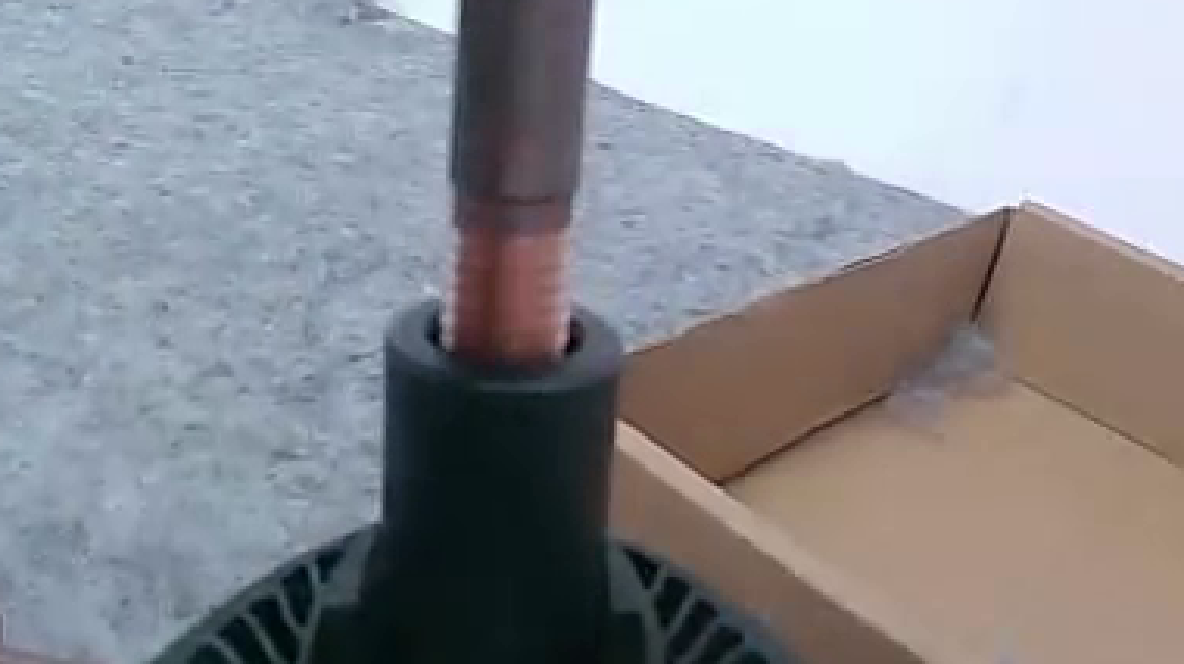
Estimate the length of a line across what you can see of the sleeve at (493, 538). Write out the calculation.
Actual size ≈ 1.8 cm
Edge pixels: (380, 523), (605, 553)
Size in the image = sqrt((605 - 380)^2 + (553 - 523)^2) = 227 px
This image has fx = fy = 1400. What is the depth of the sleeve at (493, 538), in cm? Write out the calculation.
Depth = focal length * actual size / size in the image = 1400 * 1.8 / 227 = 11.1 cm
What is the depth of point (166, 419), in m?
0.284
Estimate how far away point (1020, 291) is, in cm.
34.4
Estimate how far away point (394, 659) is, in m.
0.115
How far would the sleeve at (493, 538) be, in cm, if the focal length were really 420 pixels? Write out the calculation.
Depth = focal length * actual size / size in the image = 420 * 1.8 / 227 = 3.3 cm
